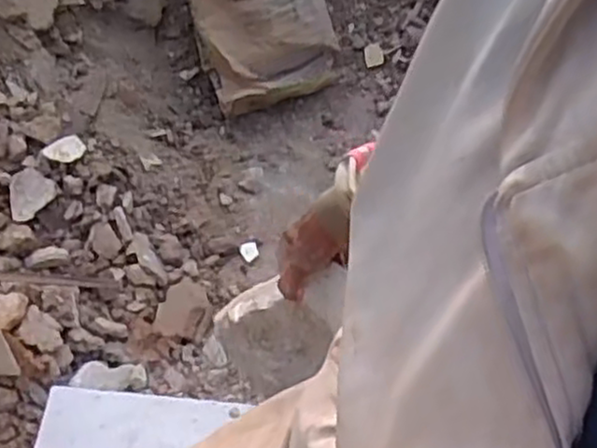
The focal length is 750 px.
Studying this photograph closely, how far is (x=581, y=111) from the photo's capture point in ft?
0.703

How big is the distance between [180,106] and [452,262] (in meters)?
1.691

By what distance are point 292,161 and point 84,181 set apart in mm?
570

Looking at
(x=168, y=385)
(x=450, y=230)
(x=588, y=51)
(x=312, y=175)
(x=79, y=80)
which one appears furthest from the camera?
(x=312, y=175)

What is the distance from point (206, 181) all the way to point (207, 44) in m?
0.354

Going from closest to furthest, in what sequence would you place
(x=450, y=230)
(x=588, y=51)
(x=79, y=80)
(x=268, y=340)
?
(x=588, y=51) < (x=450, y=230) < (x=268, y=340) < (x=79, y=80)

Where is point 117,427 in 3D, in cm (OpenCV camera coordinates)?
(-31.3, 35.1, 127.8)

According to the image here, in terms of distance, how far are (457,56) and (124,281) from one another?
4.278 ft

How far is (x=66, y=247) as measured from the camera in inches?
59.63

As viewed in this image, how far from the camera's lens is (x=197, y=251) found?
165.0 centimetres

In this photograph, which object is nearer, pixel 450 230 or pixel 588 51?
pixel 588 51

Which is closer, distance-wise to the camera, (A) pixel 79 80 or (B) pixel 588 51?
(B) pixel 588 51

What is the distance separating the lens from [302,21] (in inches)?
75.22

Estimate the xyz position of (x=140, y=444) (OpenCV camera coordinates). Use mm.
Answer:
(-270, 377, 1272)

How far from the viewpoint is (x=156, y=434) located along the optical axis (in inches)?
50.57

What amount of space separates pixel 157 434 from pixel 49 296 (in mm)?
338

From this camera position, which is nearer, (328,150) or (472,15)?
(472,15)

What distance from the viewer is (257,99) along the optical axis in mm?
1944

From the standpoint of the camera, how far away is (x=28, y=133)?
152.3cm

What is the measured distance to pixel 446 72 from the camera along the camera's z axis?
313mm

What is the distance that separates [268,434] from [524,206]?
0.471 m

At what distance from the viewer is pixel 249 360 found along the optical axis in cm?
92.0

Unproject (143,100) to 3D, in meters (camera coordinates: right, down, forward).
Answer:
(-0.387, -0.309, 1.833)
